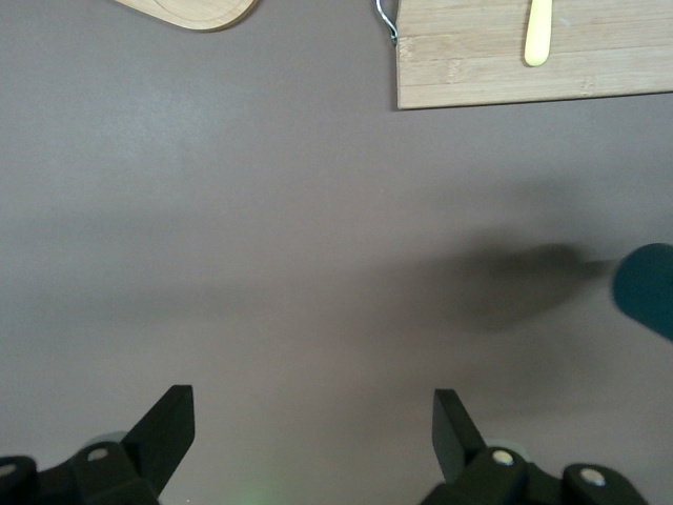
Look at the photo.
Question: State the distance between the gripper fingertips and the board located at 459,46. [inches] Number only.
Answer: 14.5

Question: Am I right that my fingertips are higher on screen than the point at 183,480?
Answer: yes

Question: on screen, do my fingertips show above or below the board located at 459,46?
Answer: below

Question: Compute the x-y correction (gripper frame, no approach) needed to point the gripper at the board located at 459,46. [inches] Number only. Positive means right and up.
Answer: 4.9, 9.6

